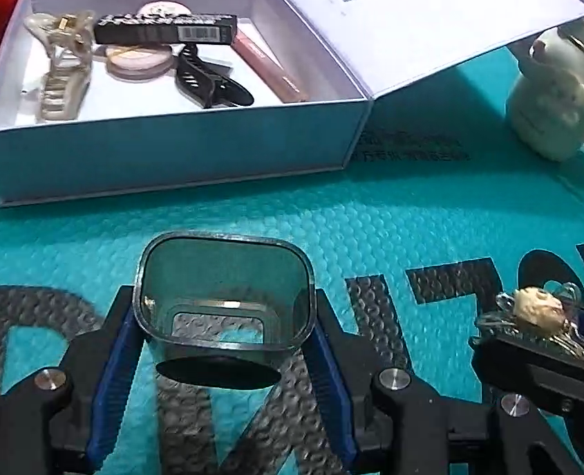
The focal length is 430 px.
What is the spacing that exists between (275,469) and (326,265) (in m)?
0.113

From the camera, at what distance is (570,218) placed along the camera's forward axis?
324 mm

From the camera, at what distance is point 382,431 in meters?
0.076

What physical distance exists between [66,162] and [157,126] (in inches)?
2.13

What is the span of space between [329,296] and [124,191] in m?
0.131

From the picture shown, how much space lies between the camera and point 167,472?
6.07 inches

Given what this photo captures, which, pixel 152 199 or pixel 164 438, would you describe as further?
pixel 152 199

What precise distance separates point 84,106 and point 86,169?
0.290ft

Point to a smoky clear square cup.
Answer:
[223,295]

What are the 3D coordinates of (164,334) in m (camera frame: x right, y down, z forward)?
(-0.030, 0.024, 0.097)

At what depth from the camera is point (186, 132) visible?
0.213 meters

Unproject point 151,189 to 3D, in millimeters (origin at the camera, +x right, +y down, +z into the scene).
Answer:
(-82, -28, 239)

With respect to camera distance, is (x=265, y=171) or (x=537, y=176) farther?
(x=537, y=176)

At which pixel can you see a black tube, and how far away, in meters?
(166, 28), 0.288 meters

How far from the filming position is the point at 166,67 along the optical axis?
0.305 metres

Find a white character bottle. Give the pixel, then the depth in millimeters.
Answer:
(573, 92), 295 millimeters

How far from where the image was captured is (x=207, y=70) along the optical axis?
28.9 cm

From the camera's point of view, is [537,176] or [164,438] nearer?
[164,438]

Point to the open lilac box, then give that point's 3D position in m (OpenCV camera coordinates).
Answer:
[169, 152], at (-0.066, -0.046, 0.220)

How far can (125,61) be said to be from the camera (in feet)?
0.942

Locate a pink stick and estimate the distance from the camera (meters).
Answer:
(268, 63), 0.322 meters

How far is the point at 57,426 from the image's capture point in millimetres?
66

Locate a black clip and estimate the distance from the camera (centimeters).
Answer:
(211, 82), 27.9 centimeters
